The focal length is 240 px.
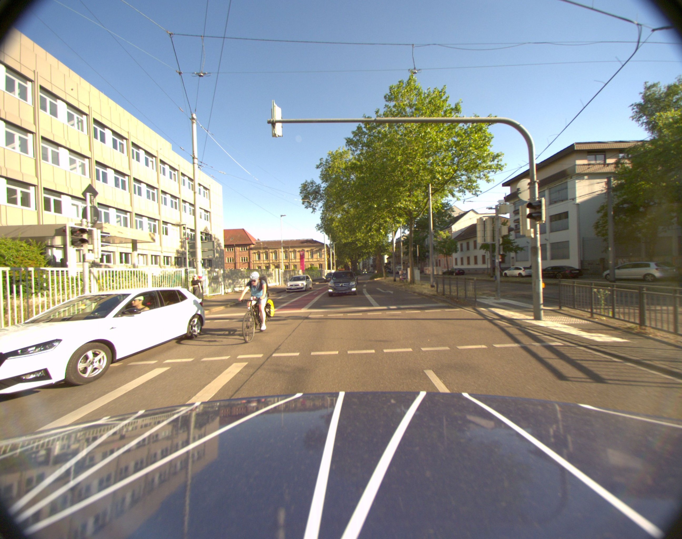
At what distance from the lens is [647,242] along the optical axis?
24.8 metres

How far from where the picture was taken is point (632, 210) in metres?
23.4

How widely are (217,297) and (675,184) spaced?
3178 centimetres

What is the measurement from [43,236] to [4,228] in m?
2.69

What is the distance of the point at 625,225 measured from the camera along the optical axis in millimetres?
25006

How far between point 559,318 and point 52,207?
42.9 meters

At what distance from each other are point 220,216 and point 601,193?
6312 centimetres

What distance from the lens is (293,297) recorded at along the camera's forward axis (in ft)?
54.9

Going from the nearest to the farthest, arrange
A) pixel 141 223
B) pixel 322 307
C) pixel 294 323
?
pixel 294 323 < pixel 322 307 < pixel 141 223

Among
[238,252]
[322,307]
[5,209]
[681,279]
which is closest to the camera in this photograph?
[322,307]

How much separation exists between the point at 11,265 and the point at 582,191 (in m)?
47.7

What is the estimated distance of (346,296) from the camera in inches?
612

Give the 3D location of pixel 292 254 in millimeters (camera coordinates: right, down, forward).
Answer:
(-16009, -5813, 77798)

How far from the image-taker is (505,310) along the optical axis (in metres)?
8.30

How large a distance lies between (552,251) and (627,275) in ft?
46.3

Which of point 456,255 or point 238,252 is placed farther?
point 238,252

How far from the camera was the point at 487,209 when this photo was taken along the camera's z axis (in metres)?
10.1

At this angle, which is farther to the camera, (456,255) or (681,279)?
(456,255)

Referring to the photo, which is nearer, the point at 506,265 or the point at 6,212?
the point at 6,212

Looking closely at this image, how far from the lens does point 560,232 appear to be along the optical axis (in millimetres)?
31092

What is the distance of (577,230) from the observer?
94.8 ft

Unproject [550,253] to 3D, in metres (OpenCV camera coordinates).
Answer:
(28.33, -2.50, 32.65)

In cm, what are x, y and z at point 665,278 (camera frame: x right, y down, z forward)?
(2419, 44, 1790)
